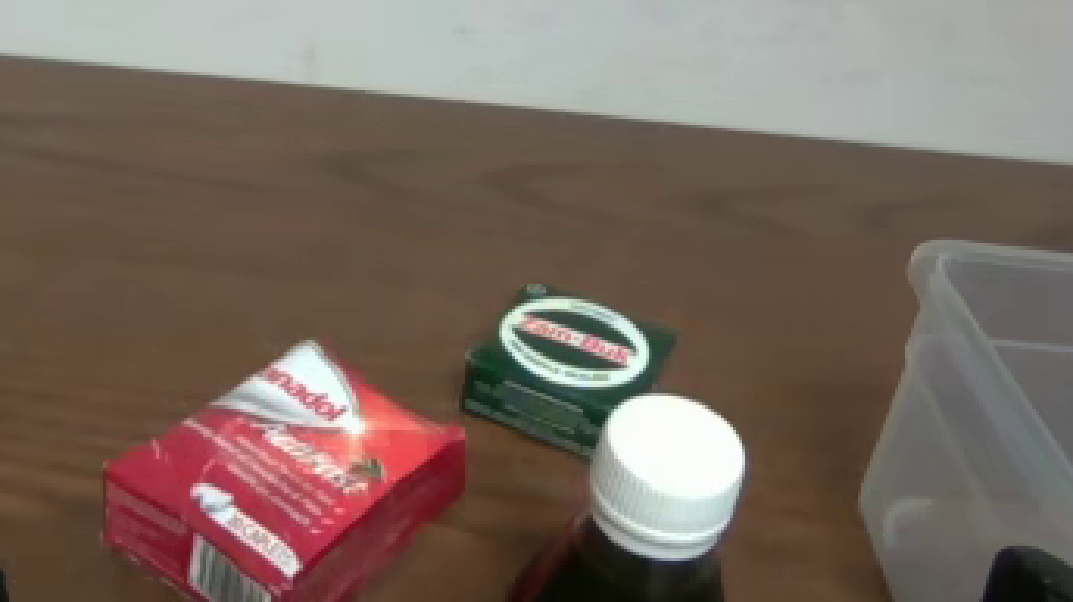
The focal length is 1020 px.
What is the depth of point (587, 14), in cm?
59.1
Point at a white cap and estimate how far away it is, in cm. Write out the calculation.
Position in the image: (669, 460)
Edges: (640, 552), (691, 401)
Size in the image = √((691 - 640)² + (552 - 401)²) = 159 px
True size ≈ 3.3 cm
Distance = focal length × true size / size in the image = 1020 × 3.3 / 159 = 21.2 cm
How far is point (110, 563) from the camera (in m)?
0.30
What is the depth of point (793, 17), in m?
0.59
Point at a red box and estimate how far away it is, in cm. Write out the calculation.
Position in the image: (266, 500)
Edges: (172, 586), (374, 392)
Size in the image = √((374 - 172)² + (586 - 392)²) = 280 px
True size ≈ 8.2 cm
Distance = focal length × true size / size in the image = 1020 × 8.2 / 280 = 29.9 cm
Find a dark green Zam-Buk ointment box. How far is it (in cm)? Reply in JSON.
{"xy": [572, 357], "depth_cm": 37.1}
